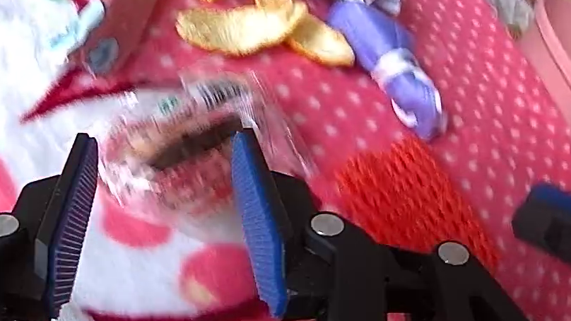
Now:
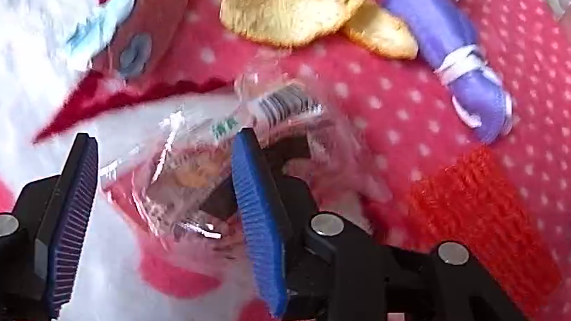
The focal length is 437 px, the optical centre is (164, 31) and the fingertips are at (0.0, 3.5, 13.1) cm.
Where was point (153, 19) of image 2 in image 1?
[119, 28]
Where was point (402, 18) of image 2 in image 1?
[340, 30]
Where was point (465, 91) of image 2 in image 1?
[398, 92]
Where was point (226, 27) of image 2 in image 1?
[182, 37]
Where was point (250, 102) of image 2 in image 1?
[191, 88]
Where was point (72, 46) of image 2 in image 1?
[52, 45]
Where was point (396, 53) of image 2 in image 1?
[335, 61]
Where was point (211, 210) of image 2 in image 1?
[156, 168]
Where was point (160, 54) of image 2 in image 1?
[124, 57]
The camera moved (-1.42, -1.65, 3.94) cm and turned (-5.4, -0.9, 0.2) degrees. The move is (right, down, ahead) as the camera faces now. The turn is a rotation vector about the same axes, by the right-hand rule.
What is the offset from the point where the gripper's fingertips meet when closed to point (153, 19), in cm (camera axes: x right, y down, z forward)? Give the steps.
Match in image 1: (119, 28)
Lens distortion: small
With the camera's turn undone = (119, 28) rotated by (5.4, 0.9, -0.2) degrees = (126, -13)
Disparity in y = -13 - 19 = -32 px
Pixels from centre = -13 - 31 = -44 px
Depth = (focal length · move down - pixels from centre · move ahead) / disparity = (437 · (-1.65) - (-44) · 3.94) / (-32) = (-721.05 - (-173.36)) / (-32) = -547.69 / (-32) = 17.1 cm
Right of the camera = (x - centre x) · depth / focal length = (153 - 164) · 17.1 / 437 = -0.4 cm
Down from the camera = (y - centre y) · depth / focal length = (19 - 31) · 17.1 / 437 = -0.5 cm
From the fingertips = (right, down, depth) - fingertips = (-0.4, -0.5, 17.1) - (0.0, 3.5, 13.1) = (-0.4, -4.0, 4.0) cm
Between the fingers? no
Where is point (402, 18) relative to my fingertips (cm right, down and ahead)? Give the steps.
Match in image 1: (340, 30)
Lens distortion: too large to triangulate
Depth by eye ≈ 19.8 cm
Right of the camera ≈ 12.1 cm
Down from the camera ≈ -0.7 cm
From the fingertips = (right, down, depth) - fingertips = (12.1, -0.7, 19.8) - (0.0, 3.5, 13.1) = (12.1, -4.2, 6.7) cm
Between the fingers? no
